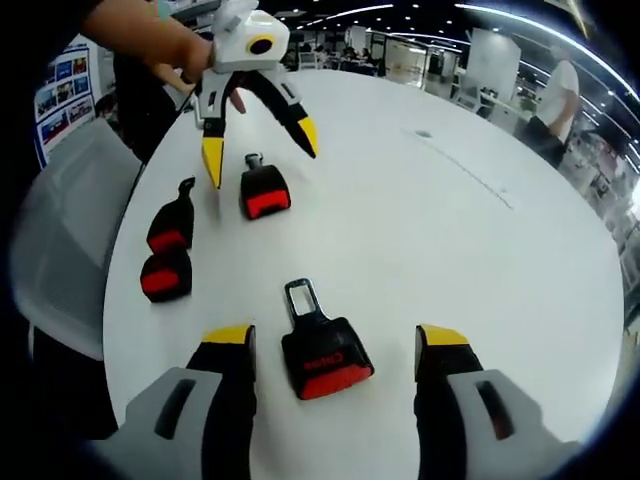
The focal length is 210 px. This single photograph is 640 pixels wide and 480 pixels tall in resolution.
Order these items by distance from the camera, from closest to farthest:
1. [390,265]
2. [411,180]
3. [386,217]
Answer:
[390,265], [386,217], [411,180]

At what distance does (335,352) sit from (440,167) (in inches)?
11.96

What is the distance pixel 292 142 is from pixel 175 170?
8.71 inches

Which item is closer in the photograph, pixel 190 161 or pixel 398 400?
pixel 398 400

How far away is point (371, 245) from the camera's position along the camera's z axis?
0.186 m

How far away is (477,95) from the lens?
1807mm

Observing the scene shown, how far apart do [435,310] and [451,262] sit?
5.4 cm

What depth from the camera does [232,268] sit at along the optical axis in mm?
170

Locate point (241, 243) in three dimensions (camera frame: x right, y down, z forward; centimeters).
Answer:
(-8.1, 0.7, 18.8)

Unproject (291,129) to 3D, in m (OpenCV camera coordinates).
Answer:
(-0.041, -0.121, 0.217)

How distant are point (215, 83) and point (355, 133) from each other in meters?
0.267

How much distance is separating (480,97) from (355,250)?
313.8cm

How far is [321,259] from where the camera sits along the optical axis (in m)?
0.177

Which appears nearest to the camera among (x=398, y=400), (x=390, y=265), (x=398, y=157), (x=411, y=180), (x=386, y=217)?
(x=398, y=400)

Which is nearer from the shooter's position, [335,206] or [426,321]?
[426,321]

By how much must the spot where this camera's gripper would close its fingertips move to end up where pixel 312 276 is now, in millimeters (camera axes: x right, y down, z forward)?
(-16, -30, 40)

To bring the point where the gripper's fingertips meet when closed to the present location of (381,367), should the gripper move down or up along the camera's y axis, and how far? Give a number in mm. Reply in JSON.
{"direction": "down", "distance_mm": 25}

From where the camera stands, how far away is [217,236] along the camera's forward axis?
0.194 m

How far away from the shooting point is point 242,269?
0.169m

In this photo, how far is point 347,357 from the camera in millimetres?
105

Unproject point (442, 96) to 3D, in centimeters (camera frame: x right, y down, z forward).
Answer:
(253.7, -307.8, 340.3)

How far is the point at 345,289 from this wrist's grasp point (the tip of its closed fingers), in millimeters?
40

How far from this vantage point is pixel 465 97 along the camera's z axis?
1993mm

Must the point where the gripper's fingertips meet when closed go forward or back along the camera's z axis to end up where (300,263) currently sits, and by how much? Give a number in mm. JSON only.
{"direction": "forward", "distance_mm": 49}

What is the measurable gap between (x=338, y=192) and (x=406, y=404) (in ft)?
0.704

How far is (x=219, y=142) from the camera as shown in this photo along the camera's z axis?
0.170m

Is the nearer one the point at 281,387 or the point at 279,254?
the point at 281,387
